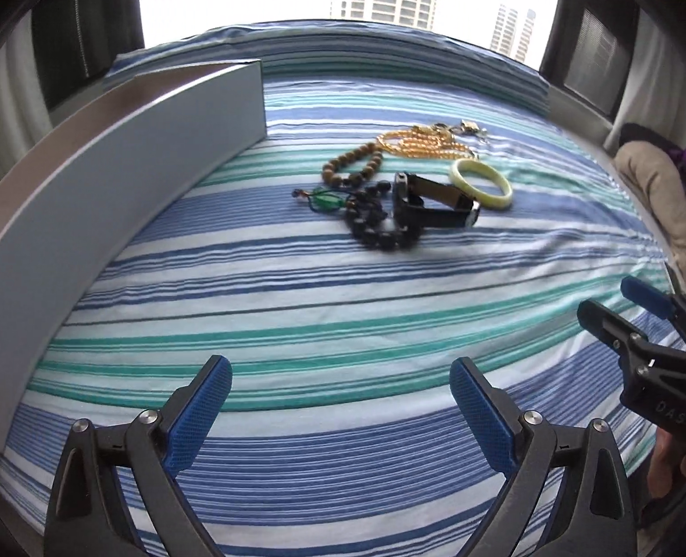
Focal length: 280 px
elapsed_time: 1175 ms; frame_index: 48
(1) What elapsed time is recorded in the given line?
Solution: The recorded elapsed time is 1175 ms.
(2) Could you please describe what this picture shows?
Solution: The picture shows a gripper's open jaws before a group of beaded jewellery, a pale bangle and a black-strapped item on a striped cloth, with a long open box to the left and a second gripper at the right.
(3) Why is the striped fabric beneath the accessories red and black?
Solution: The striped fabric is not red and black; it is blue, green and white.
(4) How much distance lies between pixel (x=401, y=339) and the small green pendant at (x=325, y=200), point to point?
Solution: 5 inches
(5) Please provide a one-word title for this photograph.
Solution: Accessories
